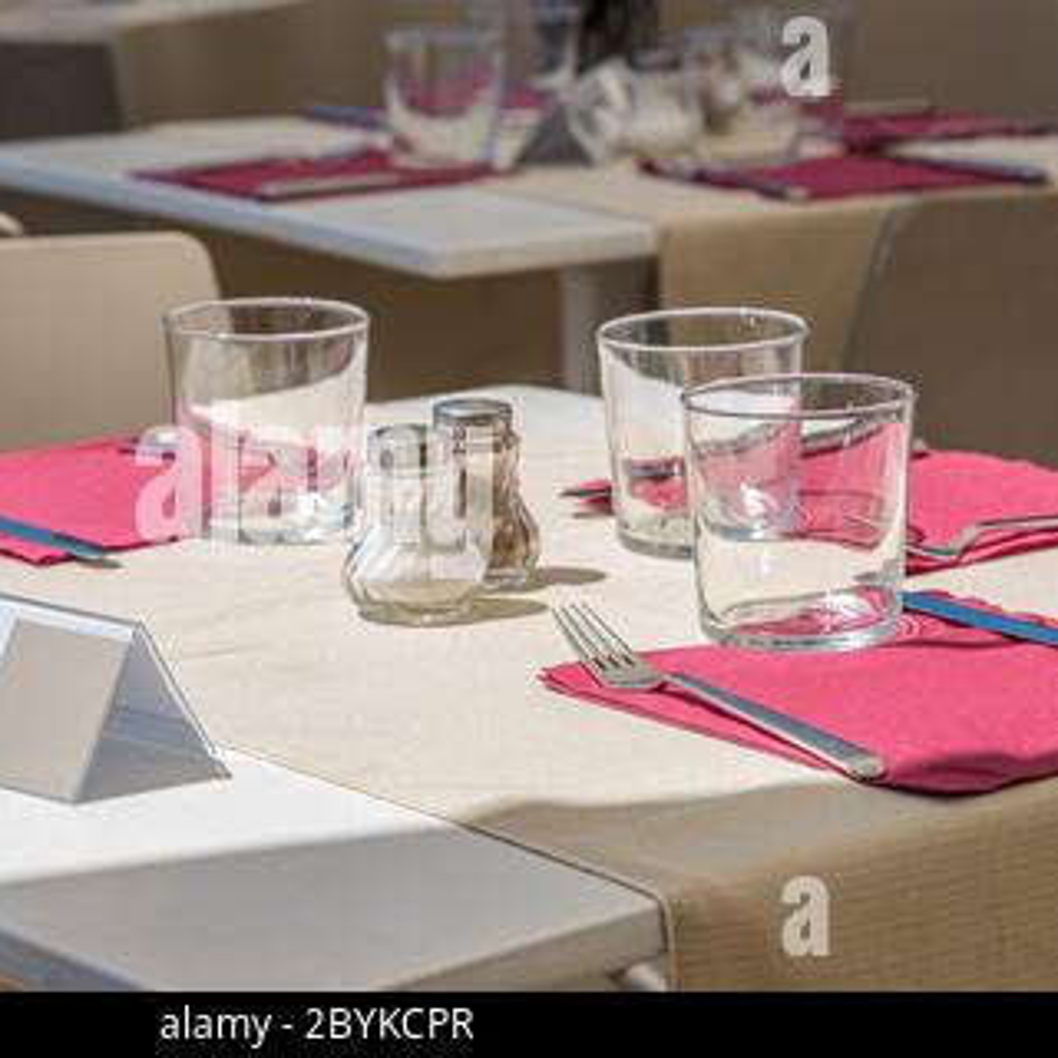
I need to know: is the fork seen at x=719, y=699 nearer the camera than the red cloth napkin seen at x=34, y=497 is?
Yep
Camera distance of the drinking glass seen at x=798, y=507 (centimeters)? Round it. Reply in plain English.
The drinking glass seen at x=798, y=507 is at a depth of 186 cm.
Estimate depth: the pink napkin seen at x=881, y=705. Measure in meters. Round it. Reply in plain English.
The distance between the lens and the pink napkin seen at x=881, y=705 is 1.77 m.
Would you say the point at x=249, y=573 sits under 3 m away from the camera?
Yep
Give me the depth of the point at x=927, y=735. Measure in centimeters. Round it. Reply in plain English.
In camera coordinates, the point at x=927, y=735 has a depth of 173 cm.
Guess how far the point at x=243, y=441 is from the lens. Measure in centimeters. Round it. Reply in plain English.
The distance between the lens and the point at x=243, y=441 is 208 cm.
